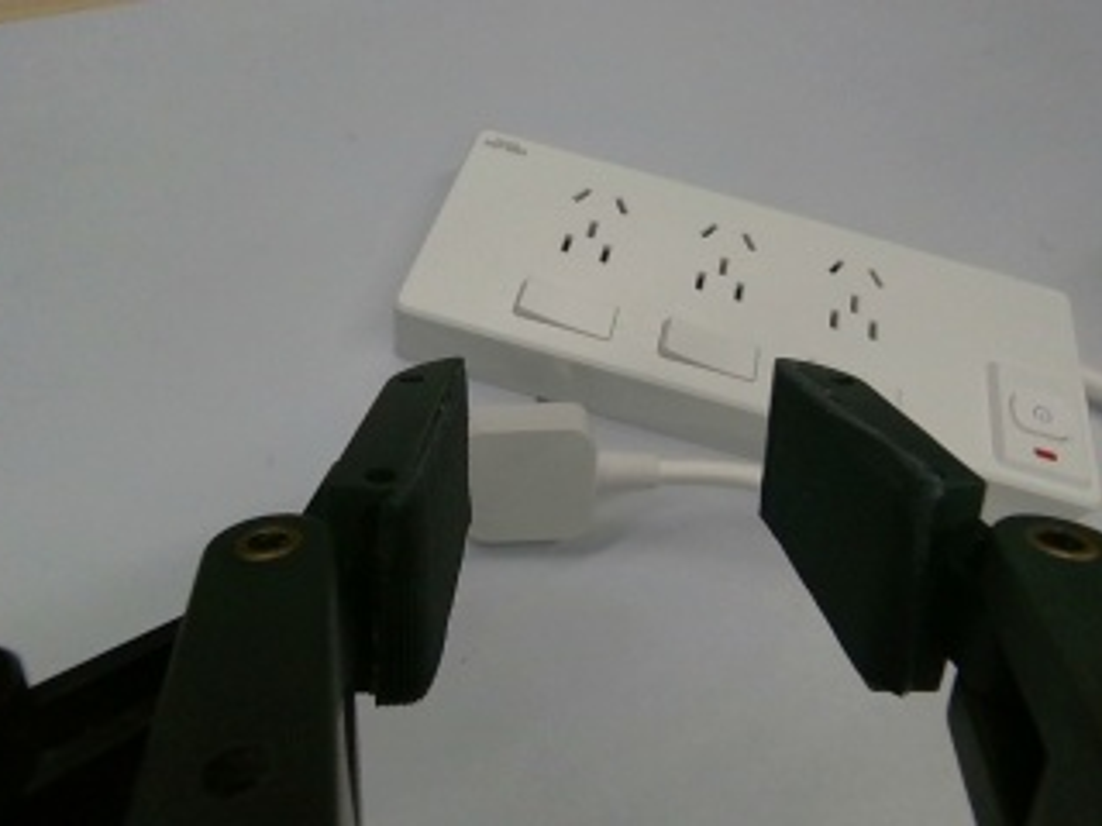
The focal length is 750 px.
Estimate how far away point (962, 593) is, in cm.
7.8
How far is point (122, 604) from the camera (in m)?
0.187
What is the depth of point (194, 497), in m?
0.203
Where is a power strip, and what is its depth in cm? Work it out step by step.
Pixel: (614, 287)
Edges: (429, 240), (1086, 424)
Apparent size = √((1086 − 429)² + (424 − 240)²) = 682 px
Physical size ≈ 21.0 cm
Depth = focal length × physical size ÷ apparent size = 750 × 21.0 ÷ 682 = 23.1 cm
